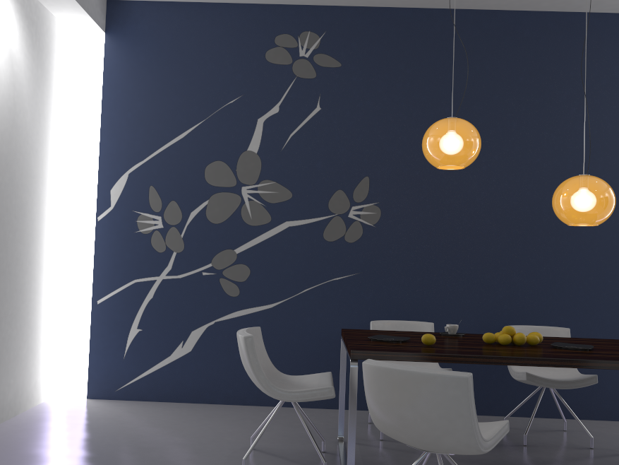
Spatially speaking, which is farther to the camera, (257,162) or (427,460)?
(257,162)

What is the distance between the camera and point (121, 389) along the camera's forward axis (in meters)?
5.36

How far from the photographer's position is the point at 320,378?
4.05 metres

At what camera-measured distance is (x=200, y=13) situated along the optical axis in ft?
18.1

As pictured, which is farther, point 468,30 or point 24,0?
point 468,30

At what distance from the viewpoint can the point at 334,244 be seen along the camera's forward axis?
17.7 ft

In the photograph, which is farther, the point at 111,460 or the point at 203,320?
the point at 203,320

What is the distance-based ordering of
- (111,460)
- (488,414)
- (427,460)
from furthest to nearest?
(488,414) > (111,460) > (427,460)

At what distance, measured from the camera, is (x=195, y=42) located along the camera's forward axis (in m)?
5.51

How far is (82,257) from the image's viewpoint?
572 cm

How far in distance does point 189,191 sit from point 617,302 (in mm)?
3786

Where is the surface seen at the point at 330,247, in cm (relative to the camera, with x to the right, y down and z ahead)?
(18, 13, 541)

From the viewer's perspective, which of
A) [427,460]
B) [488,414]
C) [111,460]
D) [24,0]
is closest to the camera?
[427,460]

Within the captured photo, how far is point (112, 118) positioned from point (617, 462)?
4.71 meters

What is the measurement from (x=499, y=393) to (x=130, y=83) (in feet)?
13.7

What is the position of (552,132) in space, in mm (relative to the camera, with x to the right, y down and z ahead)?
(2094, -861, 5443)

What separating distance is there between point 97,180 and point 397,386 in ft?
13.2

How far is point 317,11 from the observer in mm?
5514

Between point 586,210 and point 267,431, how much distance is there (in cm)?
264

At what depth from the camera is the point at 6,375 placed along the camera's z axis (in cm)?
453

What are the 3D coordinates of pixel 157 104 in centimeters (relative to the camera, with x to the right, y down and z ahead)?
(-134, -112, 548)

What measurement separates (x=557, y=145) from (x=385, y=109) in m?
1.51

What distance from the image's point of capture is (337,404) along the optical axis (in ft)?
17.5
